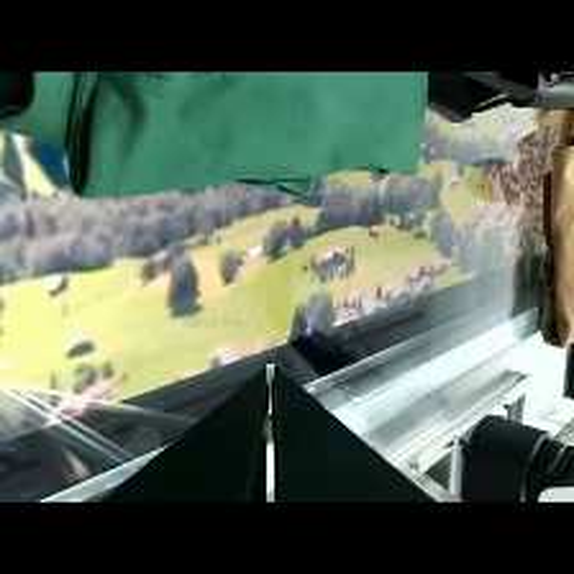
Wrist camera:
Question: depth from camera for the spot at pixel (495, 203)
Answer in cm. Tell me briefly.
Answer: That's 69.0 cm.

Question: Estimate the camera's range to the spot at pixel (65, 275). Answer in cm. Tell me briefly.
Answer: 32.0 cm or so.

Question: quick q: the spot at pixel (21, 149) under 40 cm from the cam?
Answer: Yes

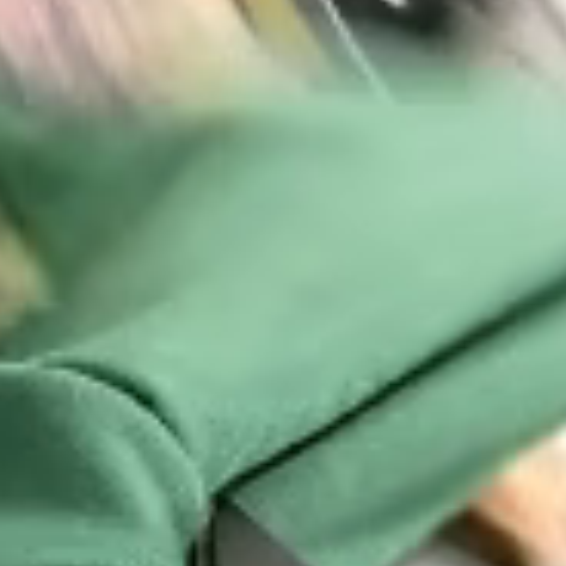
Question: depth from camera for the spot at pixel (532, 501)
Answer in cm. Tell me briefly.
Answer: That's 110.9 cm.

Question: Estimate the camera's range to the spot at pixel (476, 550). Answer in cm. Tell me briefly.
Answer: 103.1 cm or so.

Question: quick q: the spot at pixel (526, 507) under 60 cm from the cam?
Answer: No

